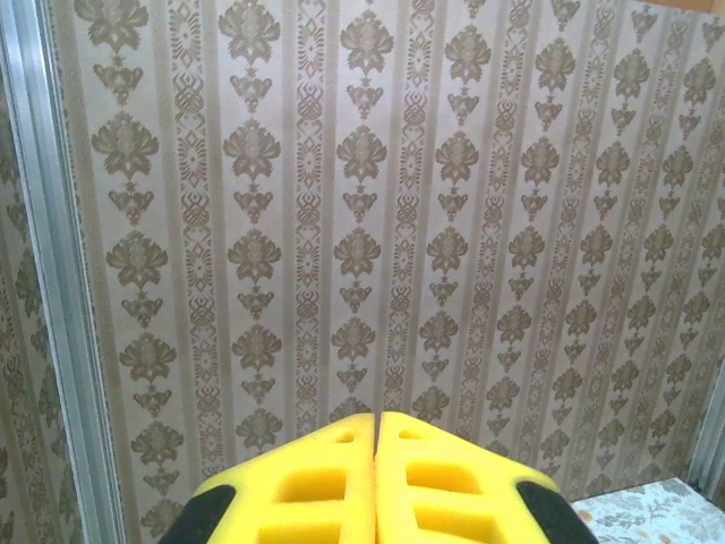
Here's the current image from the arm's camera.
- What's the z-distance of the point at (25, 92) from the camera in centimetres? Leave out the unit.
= 43
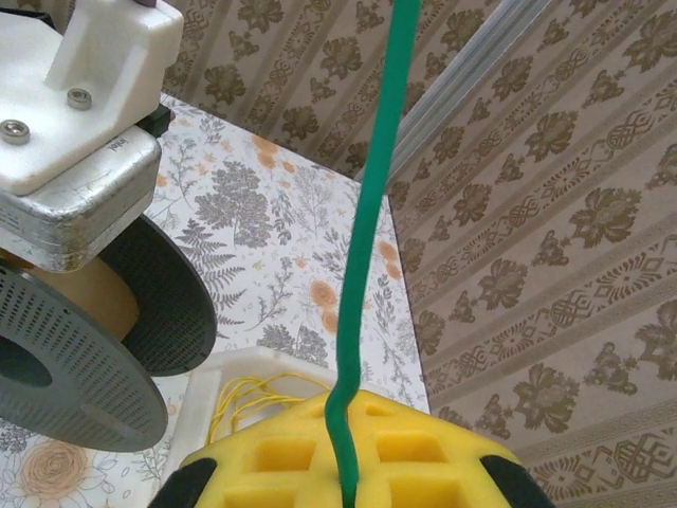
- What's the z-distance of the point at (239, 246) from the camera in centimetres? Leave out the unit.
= 52
